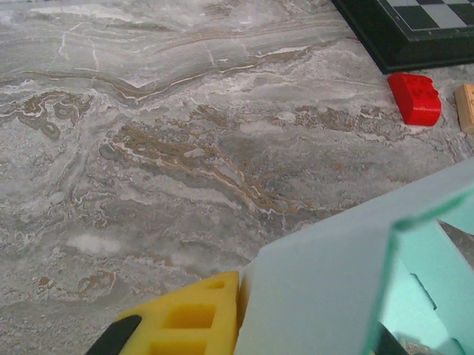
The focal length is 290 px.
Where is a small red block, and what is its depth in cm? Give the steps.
Location: (417, 97)
Opposite edges: (408, 74), (428, 125)
Apparent span = √((428 − 408)² + (125 − 74)²) = 55 px
Real span ≈ 5.6 cm
Depth = focal length × real span / apparent span = 290 × 5.6 / 55 = 29.5 cm
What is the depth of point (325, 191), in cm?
23.7
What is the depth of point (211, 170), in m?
0.229
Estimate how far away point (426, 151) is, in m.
0.277
